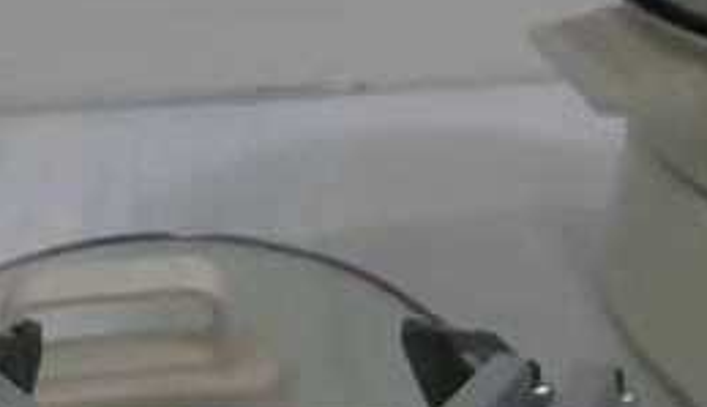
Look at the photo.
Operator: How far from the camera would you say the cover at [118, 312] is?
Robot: 31.7 cm
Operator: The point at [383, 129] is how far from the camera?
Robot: 61.2 cm
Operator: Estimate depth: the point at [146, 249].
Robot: 46.2 cm
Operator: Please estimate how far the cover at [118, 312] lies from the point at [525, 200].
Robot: 27.6 cm
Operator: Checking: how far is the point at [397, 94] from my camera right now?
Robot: 67.2 cm
